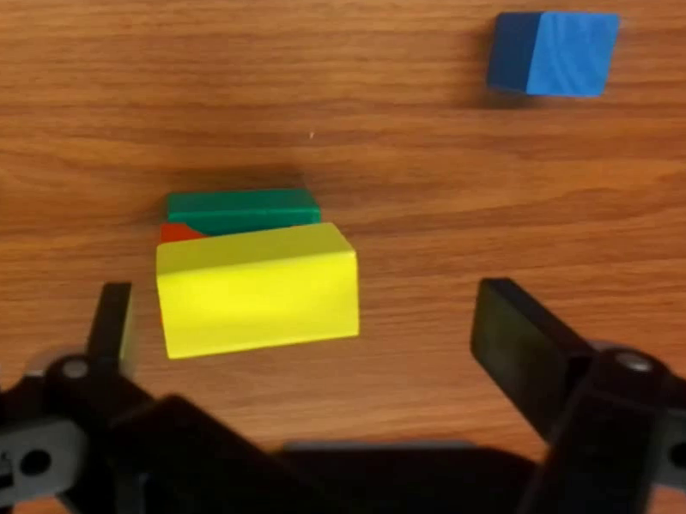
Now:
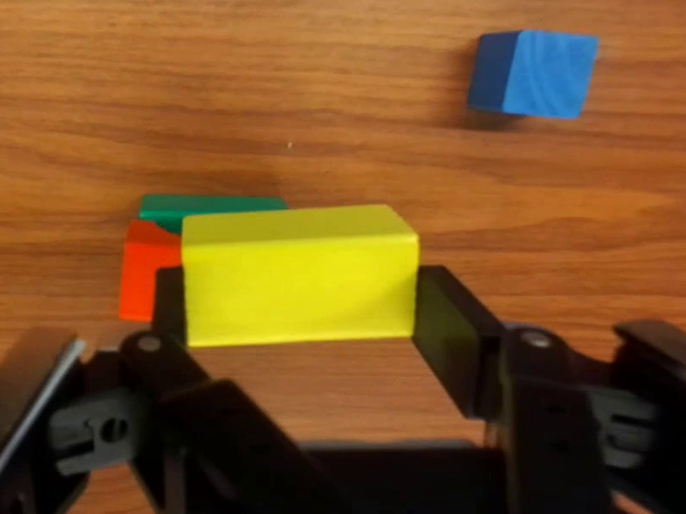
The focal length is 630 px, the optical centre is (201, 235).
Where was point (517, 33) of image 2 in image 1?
[538, 15]
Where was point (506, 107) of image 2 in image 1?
[531, 89]
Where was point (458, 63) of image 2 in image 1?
[476, 43]
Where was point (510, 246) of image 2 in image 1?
[532, 221]
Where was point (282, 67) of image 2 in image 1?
[300, 58]
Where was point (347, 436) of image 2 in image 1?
[378, 414]
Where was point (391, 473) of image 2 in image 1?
on the gripper
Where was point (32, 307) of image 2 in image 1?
[63, 311]
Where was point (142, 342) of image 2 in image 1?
on the gripper
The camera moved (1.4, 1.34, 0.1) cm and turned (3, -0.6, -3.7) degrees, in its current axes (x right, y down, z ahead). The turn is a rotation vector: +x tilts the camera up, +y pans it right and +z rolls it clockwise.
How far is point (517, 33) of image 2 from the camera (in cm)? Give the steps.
In image 1: (538, 15)
Lens distortion: small
With the camera's turn undone = (538, 15) rotated by (-3, 0.6, 3.7) degrees = (553, 72)
Shift in y = 72 - 33 = 39 px
Pixels from centre = 72 - 235 = -163 px
Depth = (focal length * move down - pixels from centre * move ahead) / shift = (630 * 1.34 - (-163) * 0.1) / 39 = (844.2 - (-16.3)) / 39 = 860.5 / 39 = 22.1 cm
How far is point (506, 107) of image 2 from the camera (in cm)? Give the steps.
In image 1: (531, 89)
Lens distortion: small
With the camera's turn undone = (531, 89) rotated by (-3, 0.6, 3.7) degrees = (544, 144)
Shift in x = 544 - 506 = 38 px
Pixels from centre = 544 - 201 = 343 px
Depth = (focal length * move right - pixels from centre * move ahead) / shift = (630 * 1.4 - 343 * 0.1) / 38 = (882 - 34.3) / 38 = 847.7 / 38 = 22.3 cm
